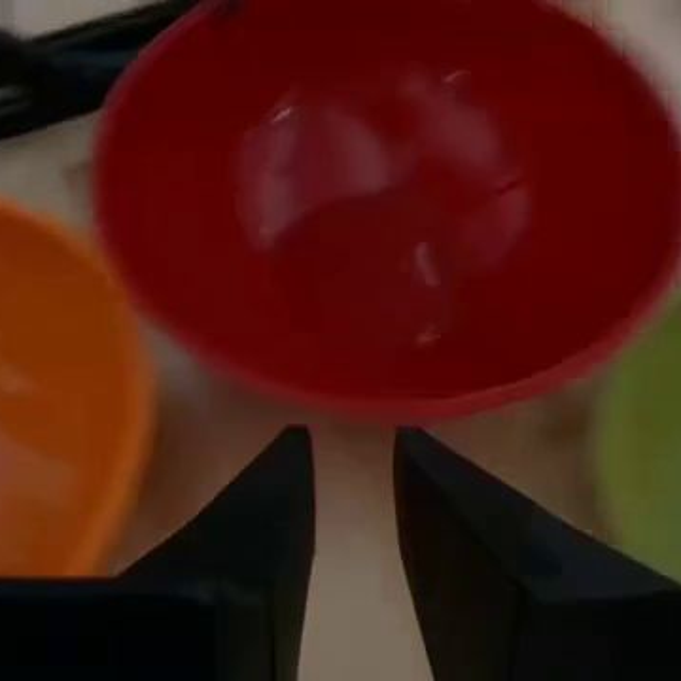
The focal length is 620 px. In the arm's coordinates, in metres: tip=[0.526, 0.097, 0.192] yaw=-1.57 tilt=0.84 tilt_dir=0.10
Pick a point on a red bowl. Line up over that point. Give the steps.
Red bowl: pixel (394, 209)
Going straight down, the gripper lands at: (363, 577)
Offset right in the image ~ 0.026 m
Offset up in the image ~ 0.182 m
Image right, in the arm's axes = (cos(yaw), sin(yaw)) = (cos(-1.57), sin(-1.57)) = (0.001, -1.000)
Image up, in the arm's axes = (-sin(yaw), cos(yaw)) = (1.000, 0.001)
Move = offset right * image right + offset up * image up = 0.026 * (0.001, -1.000) + 0.182 * (1.000, 0.001) = (0.182, -0.026) m
Goal = tip + move = (0.526, 0.097) + (0.182, -0.026) = (0.708, 0.071) m
Length of the move = sqrt(0.182**2 + (-0.026)**2) = 0.184 m
Lined up before the move (within 0.02 m)? 0.184 >= 0.02, so no
